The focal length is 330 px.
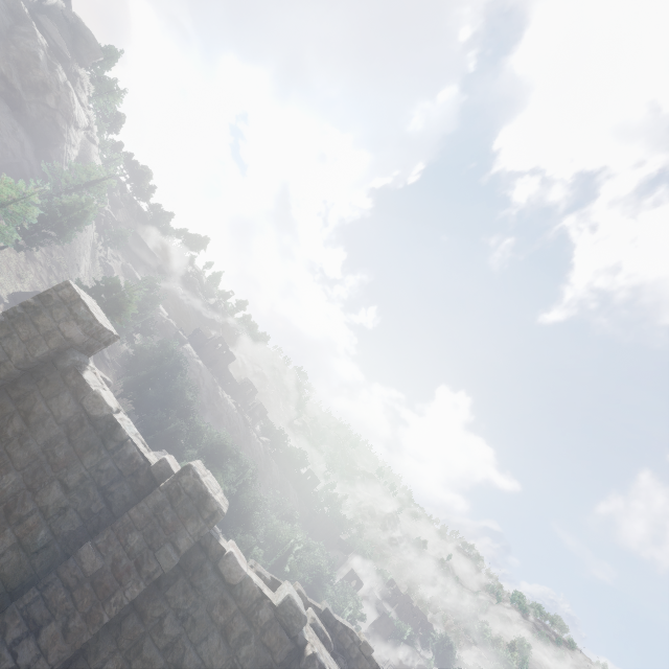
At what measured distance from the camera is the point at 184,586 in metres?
6.53

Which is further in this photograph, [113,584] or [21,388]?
[21,388]

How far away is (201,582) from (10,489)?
4083 millimetres

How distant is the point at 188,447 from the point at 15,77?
4923 cm

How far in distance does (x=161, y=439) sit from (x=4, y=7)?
187 ft

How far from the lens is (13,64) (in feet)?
132

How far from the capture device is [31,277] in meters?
40.2

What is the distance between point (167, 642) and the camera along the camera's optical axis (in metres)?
6.23

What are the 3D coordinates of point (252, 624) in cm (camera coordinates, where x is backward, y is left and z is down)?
(-657, 161, 570)

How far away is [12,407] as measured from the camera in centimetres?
689

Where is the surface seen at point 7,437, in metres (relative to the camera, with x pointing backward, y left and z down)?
(-6.71, 6.55, 2.07)

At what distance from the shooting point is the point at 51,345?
705 centimetres

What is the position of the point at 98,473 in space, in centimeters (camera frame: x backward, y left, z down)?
(-682, 481, 283)

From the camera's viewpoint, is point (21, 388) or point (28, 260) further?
point (28, 260)

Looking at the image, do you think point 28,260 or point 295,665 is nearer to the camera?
point 295,665

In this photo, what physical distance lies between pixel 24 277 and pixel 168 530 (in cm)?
4586

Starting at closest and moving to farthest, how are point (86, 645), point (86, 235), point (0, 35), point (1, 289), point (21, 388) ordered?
point (86, 645), point (21, 388), point (1, 289), point (0, 35), point (86, 235)

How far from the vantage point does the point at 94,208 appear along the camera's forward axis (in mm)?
33812

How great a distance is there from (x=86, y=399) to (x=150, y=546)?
3301 millimetres

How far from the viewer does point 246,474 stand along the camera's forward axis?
151ft

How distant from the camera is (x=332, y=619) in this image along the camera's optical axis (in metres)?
14.7

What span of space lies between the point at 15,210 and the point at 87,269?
4330 centimetres

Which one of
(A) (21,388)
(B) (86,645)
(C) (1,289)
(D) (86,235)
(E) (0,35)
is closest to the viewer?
(B) (86,645)
